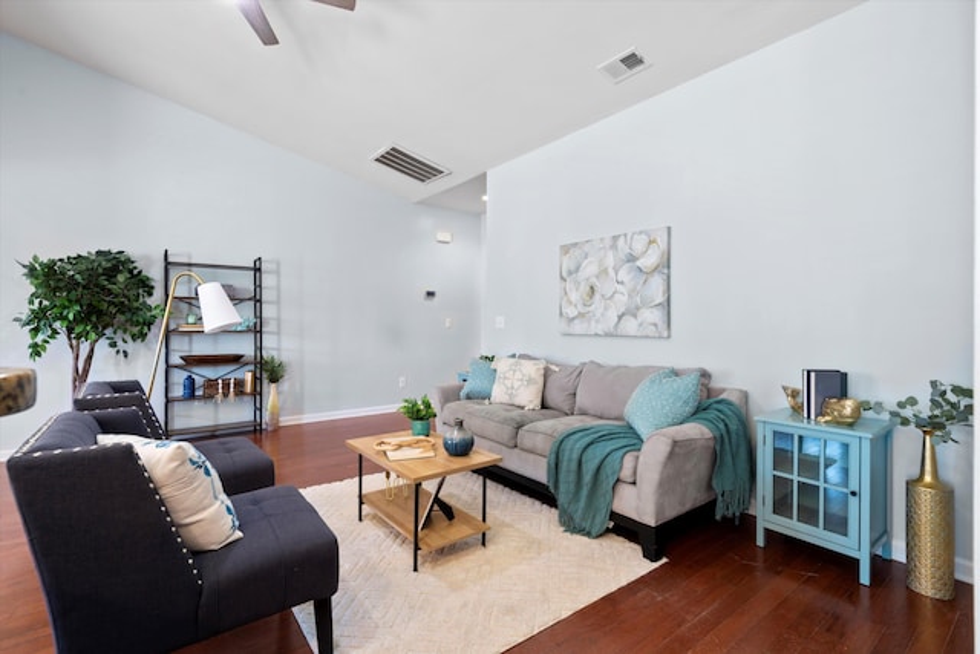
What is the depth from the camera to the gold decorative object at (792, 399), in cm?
249.6
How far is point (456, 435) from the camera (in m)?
2.445
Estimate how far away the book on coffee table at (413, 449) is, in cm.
246.6
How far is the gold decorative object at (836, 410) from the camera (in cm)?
226.0
